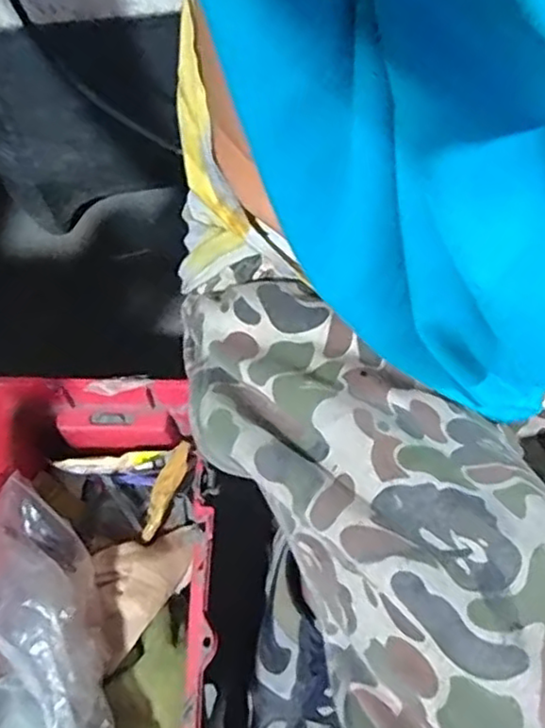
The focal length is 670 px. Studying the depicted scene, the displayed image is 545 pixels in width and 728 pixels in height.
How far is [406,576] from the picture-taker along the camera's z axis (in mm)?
259

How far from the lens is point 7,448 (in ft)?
1.972

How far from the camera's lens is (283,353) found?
353 mm

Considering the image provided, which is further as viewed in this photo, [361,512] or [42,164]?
[42,164]

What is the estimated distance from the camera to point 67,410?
61.8cm

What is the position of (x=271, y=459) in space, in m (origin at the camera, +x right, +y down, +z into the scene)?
(-0.001, 0.046, 0.321)

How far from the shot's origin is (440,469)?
283 mm

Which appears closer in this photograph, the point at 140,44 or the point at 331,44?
the point at 331,44

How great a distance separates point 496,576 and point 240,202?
9.23 inches

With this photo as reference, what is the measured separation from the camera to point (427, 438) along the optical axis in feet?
0.987

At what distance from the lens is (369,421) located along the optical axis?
0.995 feet

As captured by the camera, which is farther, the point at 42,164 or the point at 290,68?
the point at 42,164

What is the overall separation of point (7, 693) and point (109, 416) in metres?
0.237

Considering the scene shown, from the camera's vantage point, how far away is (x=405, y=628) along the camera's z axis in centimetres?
26.5

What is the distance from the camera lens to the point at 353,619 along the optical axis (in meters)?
0.294

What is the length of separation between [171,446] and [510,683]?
0.444m

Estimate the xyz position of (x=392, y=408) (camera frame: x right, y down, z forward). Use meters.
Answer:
(0.057, 0.021, 0.315)

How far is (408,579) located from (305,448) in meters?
0.094

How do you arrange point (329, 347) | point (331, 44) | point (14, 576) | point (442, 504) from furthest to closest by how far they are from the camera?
point (14, 576), point (329, 347), point (442, 504), point (331, 44)

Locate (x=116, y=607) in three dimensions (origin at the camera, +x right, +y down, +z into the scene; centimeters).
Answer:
(-13.7, 21.3, 58.5)

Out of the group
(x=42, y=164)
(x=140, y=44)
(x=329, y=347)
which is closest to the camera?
(x=329, y=347)

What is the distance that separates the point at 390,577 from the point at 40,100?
539mm

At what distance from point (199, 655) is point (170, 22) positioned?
1.658 ft
